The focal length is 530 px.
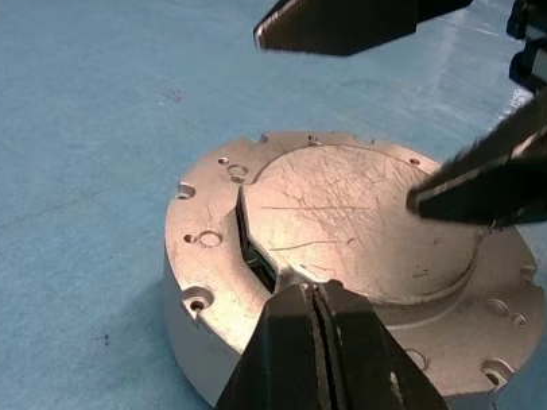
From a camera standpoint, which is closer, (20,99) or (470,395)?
(470,395)

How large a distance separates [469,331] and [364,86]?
0.22 m

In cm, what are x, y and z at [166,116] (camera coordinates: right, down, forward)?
(-4.6, -3.8, 23.1)

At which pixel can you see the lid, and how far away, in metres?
(356, 220), 0.125 metres

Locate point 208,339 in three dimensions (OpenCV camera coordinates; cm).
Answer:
(-1.3, 2.6, 10.2)

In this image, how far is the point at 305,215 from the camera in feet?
0.41

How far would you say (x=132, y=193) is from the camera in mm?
182

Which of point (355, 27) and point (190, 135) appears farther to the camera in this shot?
point (190, 135)

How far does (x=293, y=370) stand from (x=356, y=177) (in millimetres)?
76

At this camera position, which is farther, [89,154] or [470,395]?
[89,154]

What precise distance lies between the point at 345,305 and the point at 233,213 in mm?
48

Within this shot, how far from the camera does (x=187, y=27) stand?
325mm

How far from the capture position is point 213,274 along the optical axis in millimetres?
111

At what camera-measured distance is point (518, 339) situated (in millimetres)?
110

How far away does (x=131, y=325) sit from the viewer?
13.7 cm

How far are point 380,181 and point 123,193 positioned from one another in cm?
9.0

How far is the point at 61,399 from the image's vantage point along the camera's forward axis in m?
0.12

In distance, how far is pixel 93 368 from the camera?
12.5 cm

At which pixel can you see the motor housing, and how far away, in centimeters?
[201, 343], 10.4 centimeters
